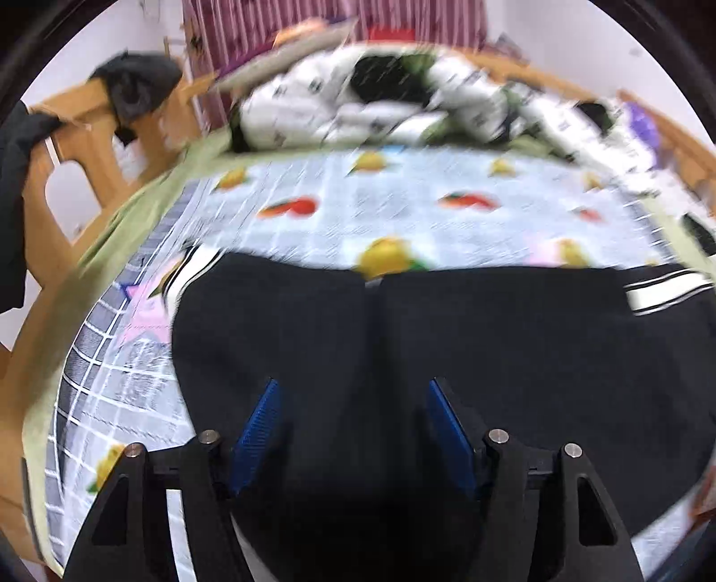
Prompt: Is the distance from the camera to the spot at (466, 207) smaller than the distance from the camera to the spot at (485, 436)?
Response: no

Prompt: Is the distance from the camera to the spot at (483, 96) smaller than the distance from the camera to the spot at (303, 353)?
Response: no

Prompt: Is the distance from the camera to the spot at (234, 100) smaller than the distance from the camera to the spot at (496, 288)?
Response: no

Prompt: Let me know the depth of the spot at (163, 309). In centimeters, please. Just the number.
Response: 25.2

